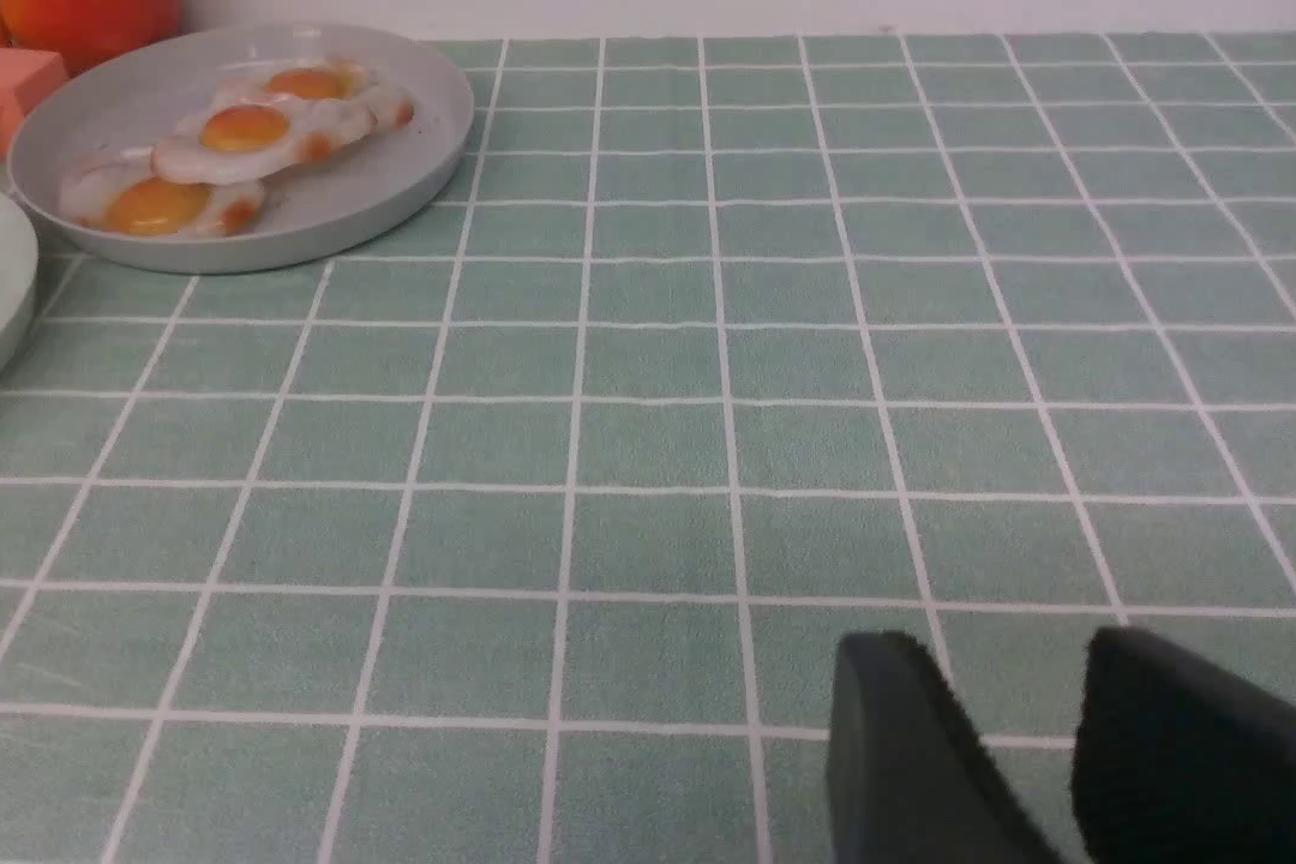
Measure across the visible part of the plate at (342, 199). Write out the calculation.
Actual span ≈ 18.2 cm
Edge pixels: (8, 175), (470, 123)
Span in pixels = √((470 − 8)² + (175 − 123)²) = 465 px
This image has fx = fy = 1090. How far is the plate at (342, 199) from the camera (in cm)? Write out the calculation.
Depth = focal length × actual span / span in pixels = 1090 × 18.2 / 465 = 42.7 cm
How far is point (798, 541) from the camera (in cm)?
30.1
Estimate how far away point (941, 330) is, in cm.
36.6
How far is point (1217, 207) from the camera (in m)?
0.41
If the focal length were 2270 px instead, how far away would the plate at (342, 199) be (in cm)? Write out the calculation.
Depth = focal length × actual span / span in pixels = 2270 × 18.2 / 465 = 88.8 cm
